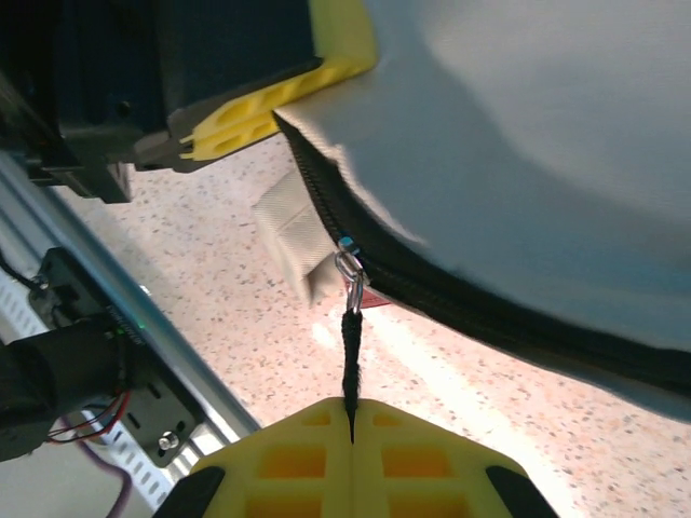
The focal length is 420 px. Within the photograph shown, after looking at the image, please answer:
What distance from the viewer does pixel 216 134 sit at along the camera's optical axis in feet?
0.374

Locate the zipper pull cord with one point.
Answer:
(349,345)

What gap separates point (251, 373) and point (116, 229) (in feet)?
0.522

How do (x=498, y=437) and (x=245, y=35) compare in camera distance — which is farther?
(x=498, y=437)

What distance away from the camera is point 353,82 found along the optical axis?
0.130m

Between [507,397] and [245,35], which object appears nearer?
[245,35]

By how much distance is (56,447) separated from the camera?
0.400 meters

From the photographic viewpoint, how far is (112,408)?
35.2 cm

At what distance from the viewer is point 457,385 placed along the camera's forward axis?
23.9cm

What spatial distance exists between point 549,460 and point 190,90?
242mm

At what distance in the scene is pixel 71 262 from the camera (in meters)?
0.350

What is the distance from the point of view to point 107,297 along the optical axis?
0.343 m

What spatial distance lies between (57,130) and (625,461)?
0.878 ft

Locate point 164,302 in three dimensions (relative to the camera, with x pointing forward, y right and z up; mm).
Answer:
(321, -139, -30)

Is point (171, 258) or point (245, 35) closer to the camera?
point (245, 35)

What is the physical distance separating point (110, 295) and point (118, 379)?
2.67 inches

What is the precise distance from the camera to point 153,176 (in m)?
0.308

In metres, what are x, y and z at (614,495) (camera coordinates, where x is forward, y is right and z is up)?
(0.213, 0.136, -0.119)
